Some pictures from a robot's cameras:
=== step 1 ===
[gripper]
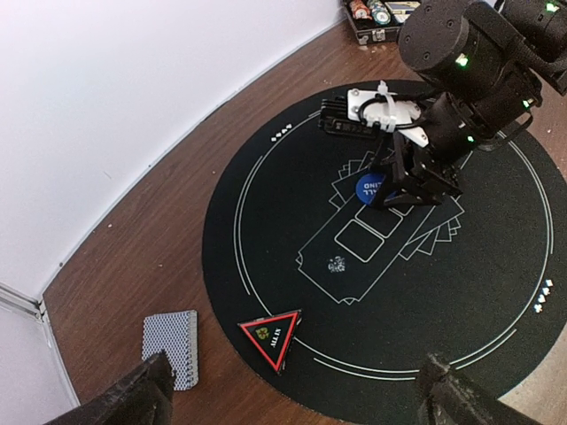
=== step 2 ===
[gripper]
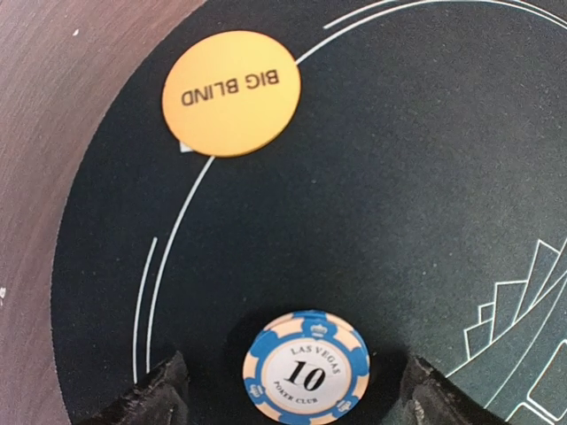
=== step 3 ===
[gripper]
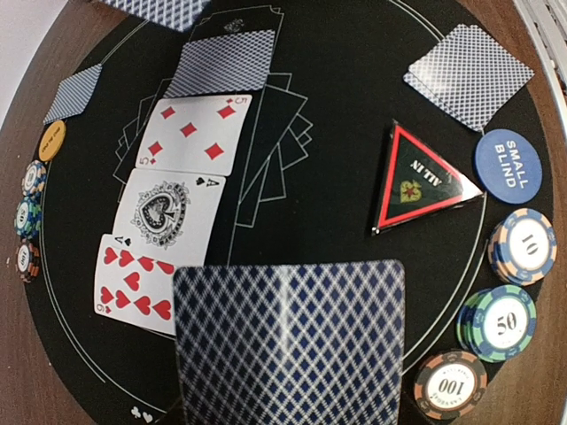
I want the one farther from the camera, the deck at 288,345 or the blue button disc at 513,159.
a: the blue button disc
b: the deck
a
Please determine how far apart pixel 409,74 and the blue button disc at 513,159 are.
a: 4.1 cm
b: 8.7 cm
b
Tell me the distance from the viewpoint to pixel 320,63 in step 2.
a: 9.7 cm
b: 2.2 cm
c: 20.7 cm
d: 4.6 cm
a
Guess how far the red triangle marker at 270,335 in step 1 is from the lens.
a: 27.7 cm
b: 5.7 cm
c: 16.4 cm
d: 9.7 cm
a
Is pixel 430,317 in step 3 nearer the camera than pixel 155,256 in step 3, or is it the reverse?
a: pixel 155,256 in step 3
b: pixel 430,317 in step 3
b
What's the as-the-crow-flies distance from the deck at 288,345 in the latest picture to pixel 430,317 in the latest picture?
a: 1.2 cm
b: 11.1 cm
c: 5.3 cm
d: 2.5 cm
b
